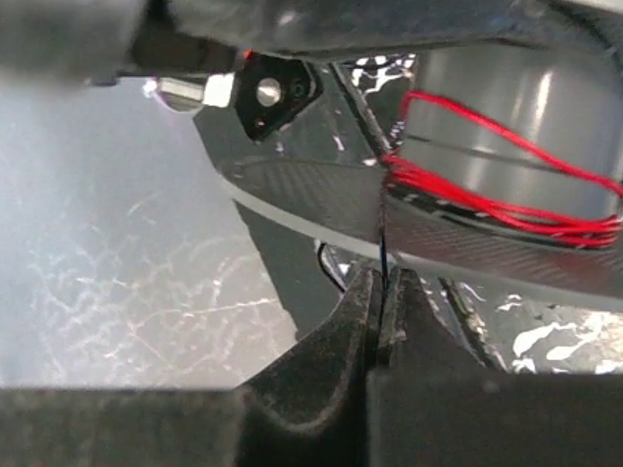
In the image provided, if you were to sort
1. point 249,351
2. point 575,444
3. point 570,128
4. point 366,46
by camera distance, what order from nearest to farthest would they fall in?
point 575,444 → point 366,46 → point 570,128 → point 249,351

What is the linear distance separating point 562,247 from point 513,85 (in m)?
0.051

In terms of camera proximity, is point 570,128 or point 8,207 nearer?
point 570,128

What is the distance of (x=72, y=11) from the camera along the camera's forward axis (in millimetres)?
69

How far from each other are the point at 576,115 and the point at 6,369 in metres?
0.648

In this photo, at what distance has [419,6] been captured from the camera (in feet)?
0.340

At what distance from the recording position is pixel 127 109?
56.5cm

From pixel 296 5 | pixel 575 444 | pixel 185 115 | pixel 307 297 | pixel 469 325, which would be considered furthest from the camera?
pixel 185 115

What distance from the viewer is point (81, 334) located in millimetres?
609

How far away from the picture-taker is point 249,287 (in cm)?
48.5

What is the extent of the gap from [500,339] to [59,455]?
360 mm

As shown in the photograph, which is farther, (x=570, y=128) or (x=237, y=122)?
(x=237, y=122)

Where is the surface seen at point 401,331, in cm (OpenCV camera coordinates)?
(1.4, 1.5, 9.9)

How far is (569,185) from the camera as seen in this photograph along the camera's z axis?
186mm

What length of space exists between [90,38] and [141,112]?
502 mm

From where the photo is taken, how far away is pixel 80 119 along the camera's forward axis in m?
0.603

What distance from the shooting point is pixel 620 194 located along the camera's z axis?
0.201 m

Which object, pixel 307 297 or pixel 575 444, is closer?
pixel 575 444

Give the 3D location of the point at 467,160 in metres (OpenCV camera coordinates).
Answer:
(0.047, -0.022, 0.186)

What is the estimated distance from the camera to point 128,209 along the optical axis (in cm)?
56.5

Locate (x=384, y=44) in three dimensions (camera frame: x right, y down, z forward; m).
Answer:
(0.012, -0.030, 0.101)

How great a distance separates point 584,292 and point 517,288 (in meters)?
0.015
